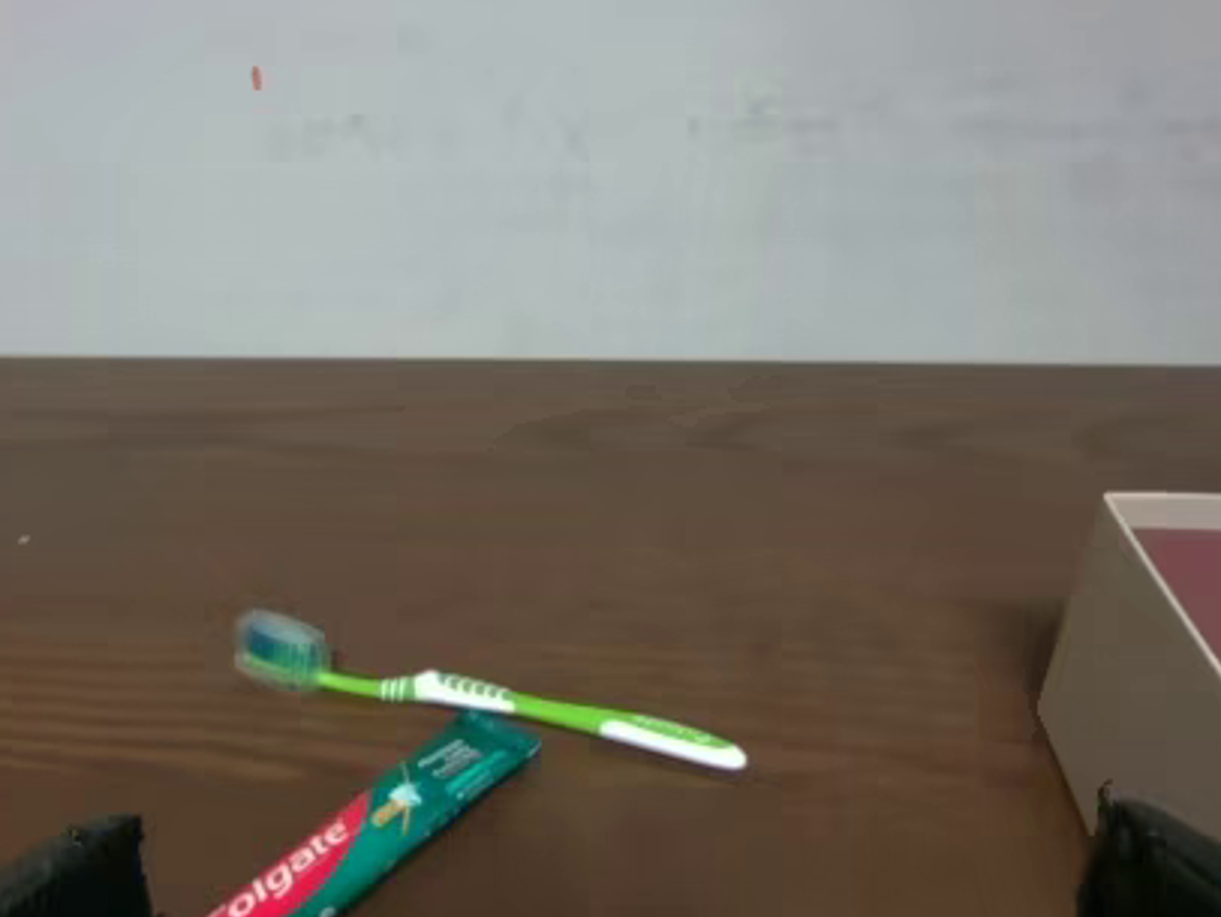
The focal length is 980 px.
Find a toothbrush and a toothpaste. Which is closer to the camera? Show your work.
Toothbrush: at (500, 696), depth: about 34.7 cm
Toothpaste: at (350, 852), depth: about 27.9 cm
Comparison: 27.9 < 34.7
Answer: toothpaste
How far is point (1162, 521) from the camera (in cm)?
30.3
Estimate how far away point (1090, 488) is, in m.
0.486
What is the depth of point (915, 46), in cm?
51.6
